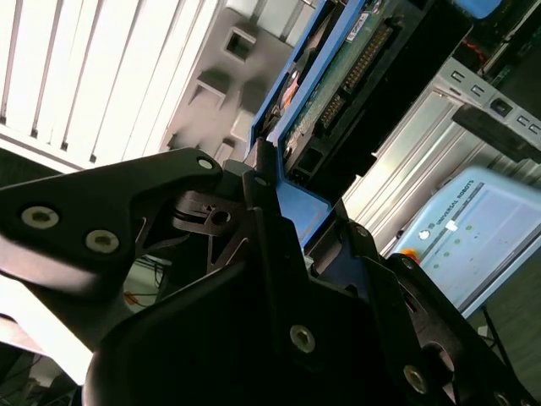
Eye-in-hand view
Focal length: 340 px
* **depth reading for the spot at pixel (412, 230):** 50 centimeters
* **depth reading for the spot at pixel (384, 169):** 49 centimeters
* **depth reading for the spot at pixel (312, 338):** 7 centimeters
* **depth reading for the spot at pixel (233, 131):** 31 centimeters
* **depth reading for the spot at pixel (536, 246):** 55 centimeters
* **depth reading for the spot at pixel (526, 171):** 50 centimeters
